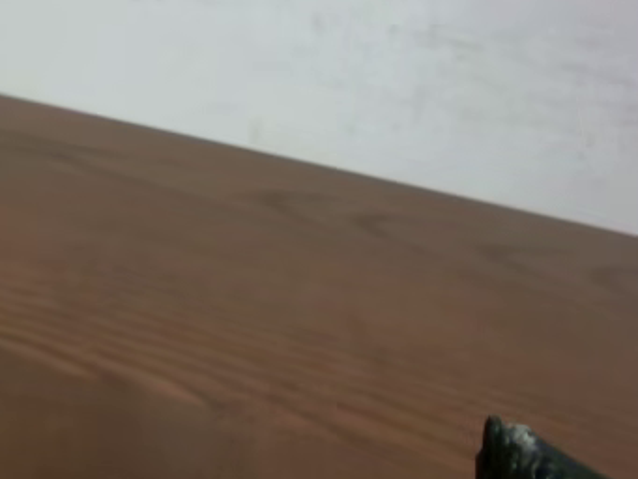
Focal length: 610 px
depth at the surface at [442, 451]	13 inches
Euclidean distance the surface at [556, 2] to the surface at [541, 255]	9 inches
depth of the surface at [317, 333]	15 inches
viewer distance to the surface at [530, 66]	23 inches
range to the surface at [433, 38]	22 inches
the surface at [614, 180] depth (from camera)	25 inches
the surface at [541, 255] camera range	22 inches
depth to the surface at [556, 2]	22 inches
